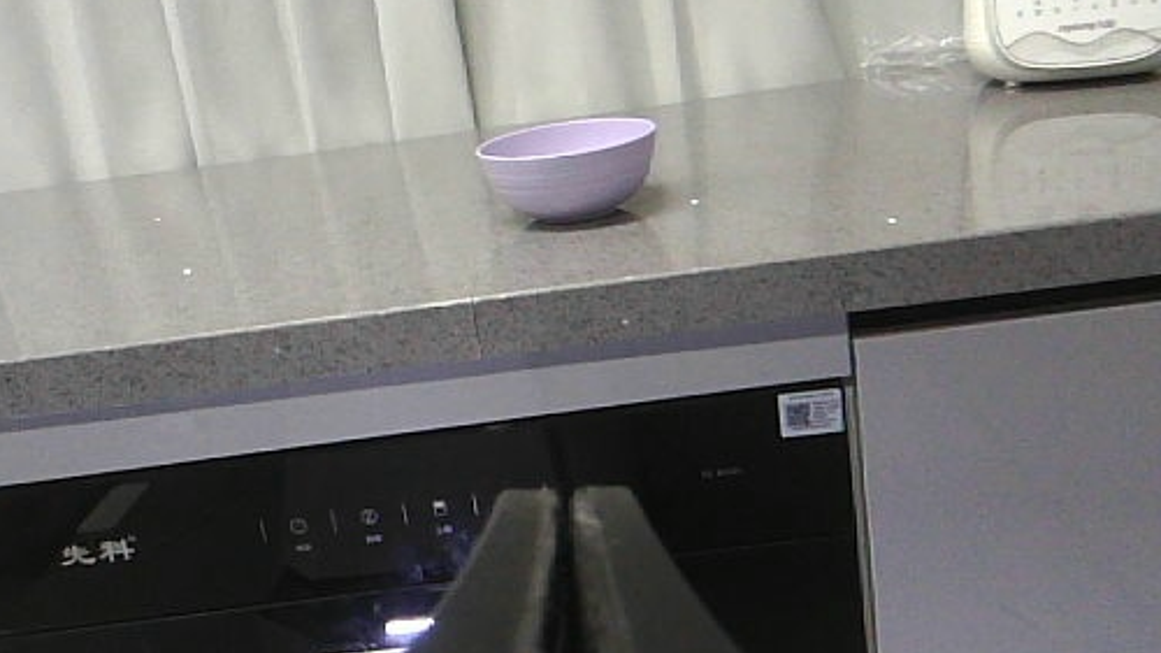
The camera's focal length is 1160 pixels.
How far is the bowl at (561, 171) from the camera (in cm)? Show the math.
True span: about 11.4 cm
Edge pixels: (490, 182), (651, 159)
Span in the image = sqrt((651 - 490)^2 + (182 - 159)^2) = 163 px
Distance = focal length * true span / span in the image = 1160 * 11.4 / 163 = 81.1 cm
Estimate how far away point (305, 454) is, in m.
0.747
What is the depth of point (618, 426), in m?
0.737
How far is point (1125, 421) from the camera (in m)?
0.723
